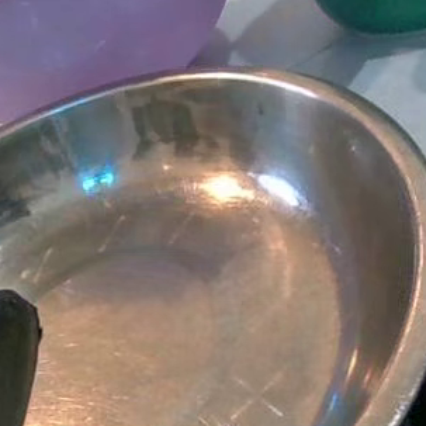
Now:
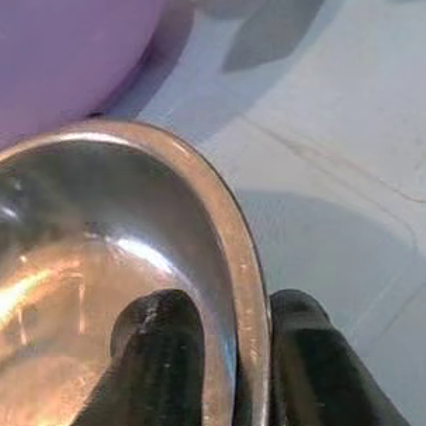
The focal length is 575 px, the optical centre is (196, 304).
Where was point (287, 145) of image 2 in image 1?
hidden
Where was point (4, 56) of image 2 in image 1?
[66, 38]
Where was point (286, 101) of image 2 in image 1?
hidden
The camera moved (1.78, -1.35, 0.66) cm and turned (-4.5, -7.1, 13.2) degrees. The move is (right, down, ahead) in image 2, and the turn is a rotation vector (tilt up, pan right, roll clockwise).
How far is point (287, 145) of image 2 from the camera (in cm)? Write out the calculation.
Match in image 1: hidden, so can't triangulate
Estimated depth: about 14.7 cm
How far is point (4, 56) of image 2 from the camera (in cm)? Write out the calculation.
Match in image 1: (66, 38)
Lens distortion: small
Without the rotation = (66, 38) rotated by (4.5, 7.1, -13.2) degrees = (73, 19)
Shift in x = 73 - 4 = 69 px
Pixels from centre = 73 - 196 = -123 px
Depth = (focal length * move right - pixels from centre * move ahead) / shift = (575 * 1.78 - (-123) * 0.66) / 69 = (1023.5 - (-81.18)) / 69 = 1104.68 / 69 = 16.0 cm
